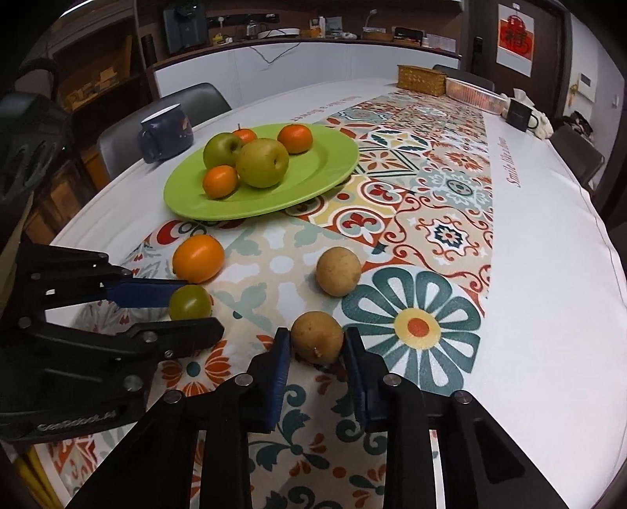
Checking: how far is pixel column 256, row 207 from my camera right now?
About 0.176 m from the camera.

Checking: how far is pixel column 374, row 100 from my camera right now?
About 0.475 m from the camera.

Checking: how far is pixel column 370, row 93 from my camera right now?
About 0.547 m from the camera.

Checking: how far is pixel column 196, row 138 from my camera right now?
About 0.381 m from the camera.

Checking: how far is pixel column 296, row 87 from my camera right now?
About 1.184 m from the camera.

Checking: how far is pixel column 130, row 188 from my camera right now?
About 0.283 m from the camera.

